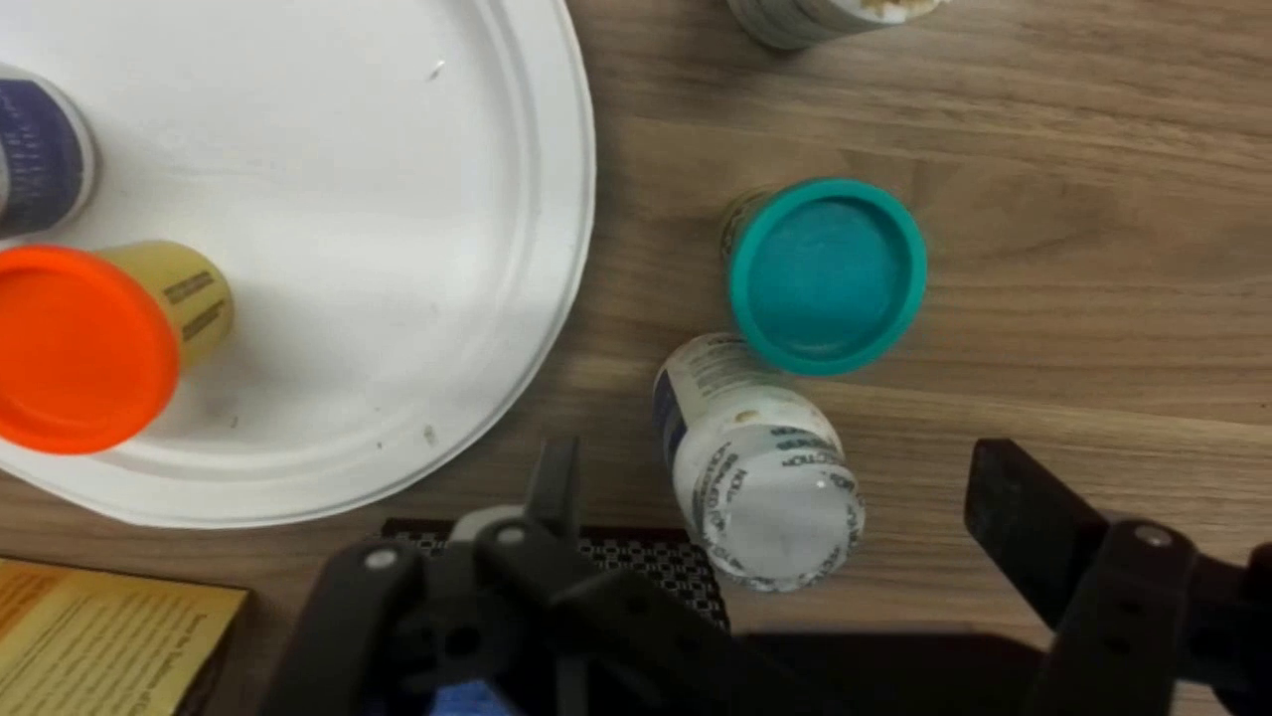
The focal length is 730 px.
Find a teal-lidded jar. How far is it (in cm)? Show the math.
Pixel: (823, 252)
Edges: (727, 292), (926, 261)
Size in the image = √((926 − 727)² + (292 − 261)²) = 201 px
Physical size ≈ 5.2 cm
Depth = focal length × physical size / size in the image = 730 × 5.2 / 201 = 18.9 cm
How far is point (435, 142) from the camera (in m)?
0.216
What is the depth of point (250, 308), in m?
0.227
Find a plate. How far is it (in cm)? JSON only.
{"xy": [346, 142], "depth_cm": 21.4}
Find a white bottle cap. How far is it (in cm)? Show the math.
Pixel: (779, 510)
Edges: (705, 468), (851, 549)
Size in the image = √((851 − 705)² + (549 − 468)²) = 167 px
Physical size ≈ 4.0 cm
Depth = focal length × physical size / size in the image = 730 × 4.0 / 167 = 17.5 cm
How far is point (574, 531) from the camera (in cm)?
13.8
